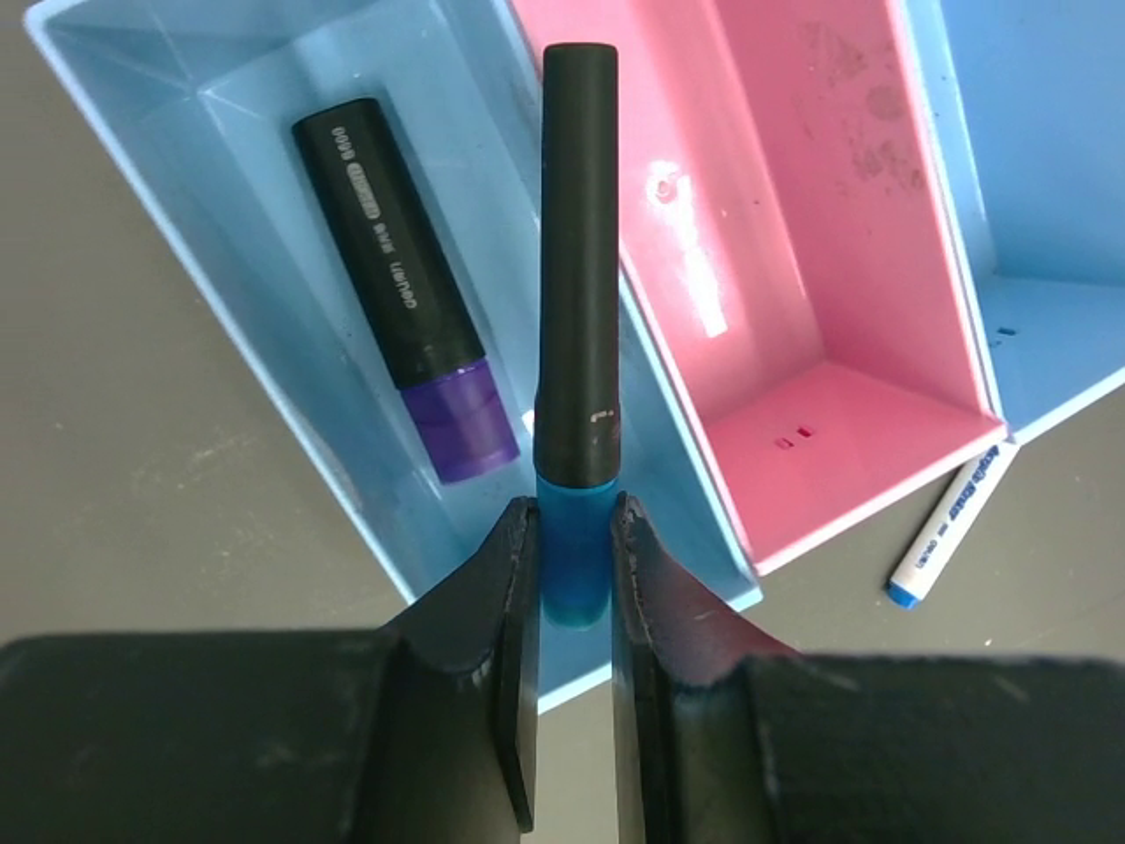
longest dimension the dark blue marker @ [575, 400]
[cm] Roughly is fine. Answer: My estimate is 10 centimeters.
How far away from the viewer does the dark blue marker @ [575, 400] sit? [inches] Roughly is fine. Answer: 5 inches from the camera.
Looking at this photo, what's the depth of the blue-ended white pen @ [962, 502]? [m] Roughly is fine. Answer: Estimated at 0.26 meters.
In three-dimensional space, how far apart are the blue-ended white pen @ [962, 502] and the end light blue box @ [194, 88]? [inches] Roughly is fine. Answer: ~11 inches
